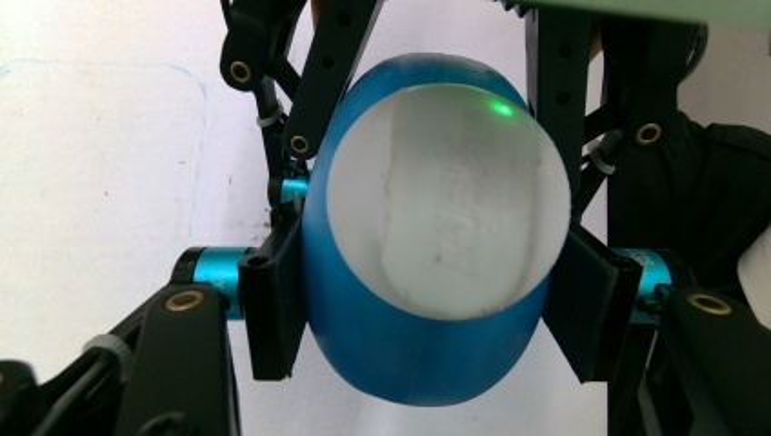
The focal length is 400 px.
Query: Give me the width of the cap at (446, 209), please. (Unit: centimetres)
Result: 5.2 cm
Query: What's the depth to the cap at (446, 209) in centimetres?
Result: 6.7 cm
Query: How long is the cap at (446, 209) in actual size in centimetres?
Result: 8.0 cm
